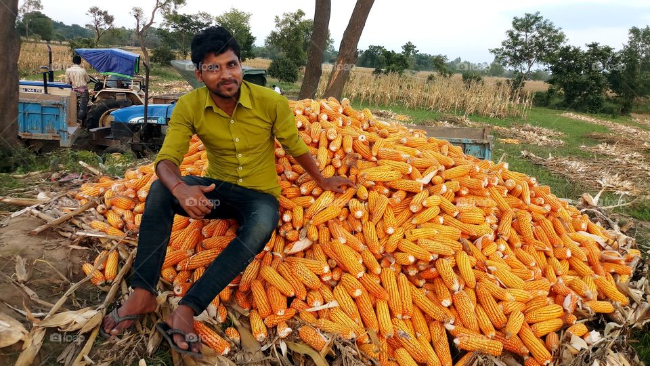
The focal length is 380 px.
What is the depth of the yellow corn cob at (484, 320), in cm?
272.9
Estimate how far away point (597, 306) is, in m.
3.04
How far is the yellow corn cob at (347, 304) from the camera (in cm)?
277.0
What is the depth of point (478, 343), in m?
2.64
